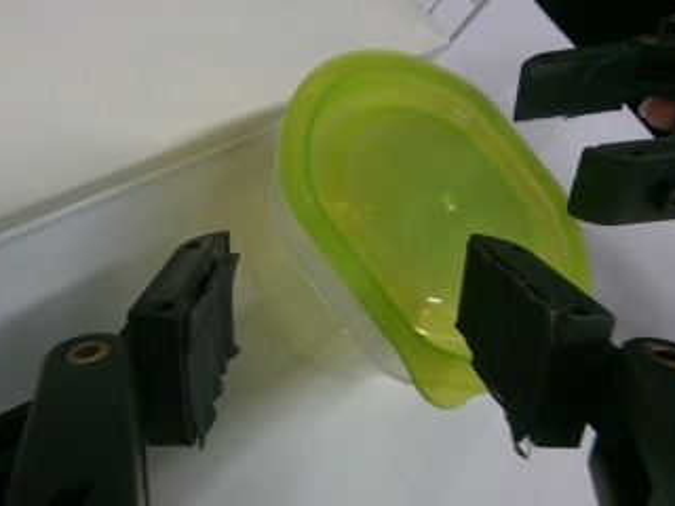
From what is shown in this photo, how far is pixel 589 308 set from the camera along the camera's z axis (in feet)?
0.23

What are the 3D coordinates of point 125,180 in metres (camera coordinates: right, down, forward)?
(-0.069, -0.024, 0.144)

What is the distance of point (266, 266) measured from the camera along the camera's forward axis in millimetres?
162

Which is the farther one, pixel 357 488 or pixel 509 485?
pixel 509 485

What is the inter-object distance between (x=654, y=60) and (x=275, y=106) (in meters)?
0.14

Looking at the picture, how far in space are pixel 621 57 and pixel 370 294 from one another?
143 mm

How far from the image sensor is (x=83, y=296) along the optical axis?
0.13 meters

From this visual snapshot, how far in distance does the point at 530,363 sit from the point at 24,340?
0.396 feet

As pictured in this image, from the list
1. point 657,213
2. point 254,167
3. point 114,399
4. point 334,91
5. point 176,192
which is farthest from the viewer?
point 254,167

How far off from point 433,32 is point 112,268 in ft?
0.73

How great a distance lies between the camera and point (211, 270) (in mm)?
87

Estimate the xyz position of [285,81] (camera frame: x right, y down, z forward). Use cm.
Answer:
(-2.2, -7.1, 18.9)

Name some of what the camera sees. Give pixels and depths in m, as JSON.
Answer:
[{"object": "green lid", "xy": [429, 201], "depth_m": 0.132}]

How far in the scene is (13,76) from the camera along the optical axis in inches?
5.07

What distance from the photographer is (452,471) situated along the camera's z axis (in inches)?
6.53

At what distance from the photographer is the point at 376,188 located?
0.12 meters

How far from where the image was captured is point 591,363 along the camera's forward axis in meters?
0.07

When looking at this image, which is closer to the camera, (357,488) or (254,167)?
(357,488)
